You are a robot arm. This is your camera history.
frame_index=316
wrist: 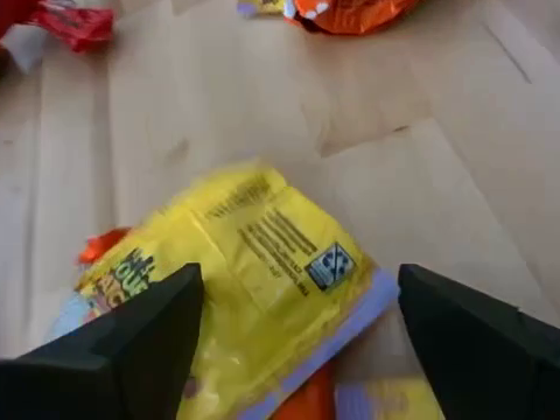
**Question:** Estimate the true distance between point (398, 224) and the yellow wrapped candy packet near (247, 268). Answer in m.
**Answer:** 0.053 metres

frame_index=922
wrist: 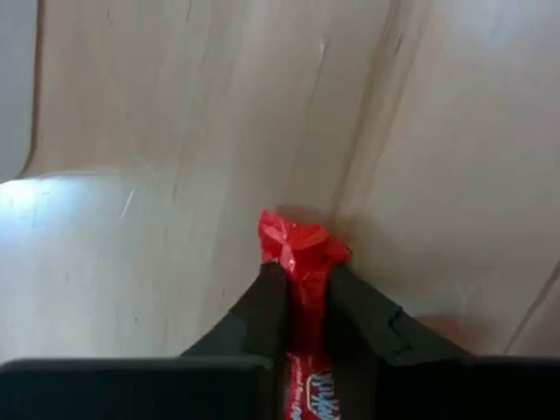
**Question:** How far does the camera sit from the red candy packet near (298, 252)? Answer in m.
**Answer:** 0.097 metres

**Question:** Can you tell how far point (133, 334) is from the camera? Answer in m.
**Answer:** 0.144 metres

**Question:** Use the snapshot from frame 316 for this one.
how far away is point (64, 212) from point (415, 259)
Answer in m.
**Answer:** 0.146 metres

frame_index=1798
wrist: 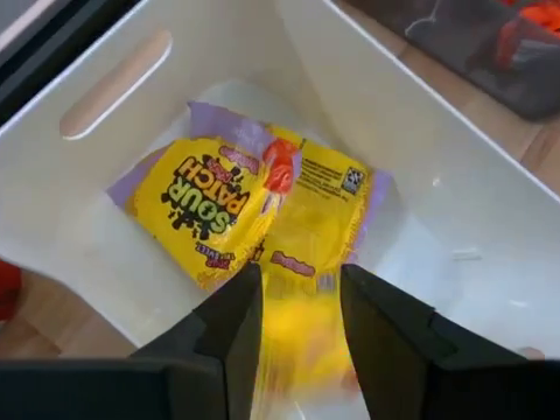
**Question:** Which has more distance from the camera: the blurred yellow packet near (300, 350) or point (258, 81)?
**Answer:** point (258, 81)

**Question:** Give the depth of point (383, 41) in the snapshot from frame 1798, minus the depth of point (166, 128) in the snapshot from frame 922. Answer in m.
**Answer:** 0.111 metres

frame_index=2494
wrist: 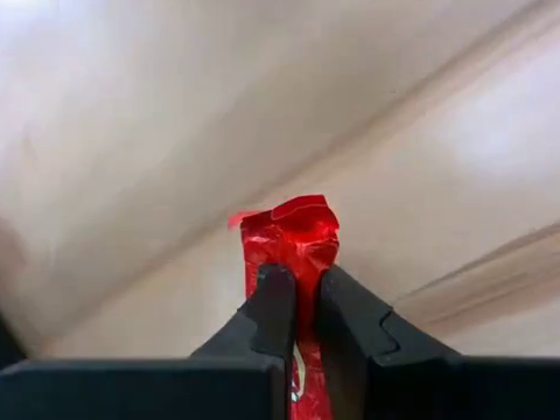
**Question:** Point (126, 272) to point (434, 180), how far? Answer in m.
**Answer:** 0.122 metres

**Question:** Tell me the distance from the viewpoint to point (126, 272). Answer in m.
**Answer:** 0.154 metres

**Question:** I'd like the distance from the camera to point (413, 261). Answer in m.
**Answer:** 0.127 metres

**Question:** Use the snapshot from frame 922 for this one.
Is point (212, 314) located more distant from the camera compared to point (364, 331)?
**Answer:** yes

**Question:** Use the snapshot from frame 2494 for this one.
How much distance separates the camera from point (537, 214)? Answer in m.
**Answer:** 0.116 metres

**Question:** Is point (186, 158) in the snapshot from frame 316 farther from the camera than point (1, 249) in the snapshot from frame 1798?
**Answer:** yes

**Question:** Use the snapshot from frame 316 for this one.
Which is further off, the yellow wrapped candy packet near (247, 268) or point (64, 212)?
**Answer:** point (64, 212)

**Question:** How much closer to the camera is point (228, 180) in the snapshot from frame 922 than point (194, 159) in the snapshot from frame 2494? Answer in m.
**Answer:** 0.023 metres

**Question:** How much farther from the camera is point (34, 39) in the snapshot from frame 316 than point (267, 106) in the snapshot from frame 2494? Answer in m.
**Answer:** 0.105 metres

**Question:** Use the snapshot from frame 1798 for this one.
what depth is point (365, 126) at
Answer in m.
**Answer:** 0.176 metres

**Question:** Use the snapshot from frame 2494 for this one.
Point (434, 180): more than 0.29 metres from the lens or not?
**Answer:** no

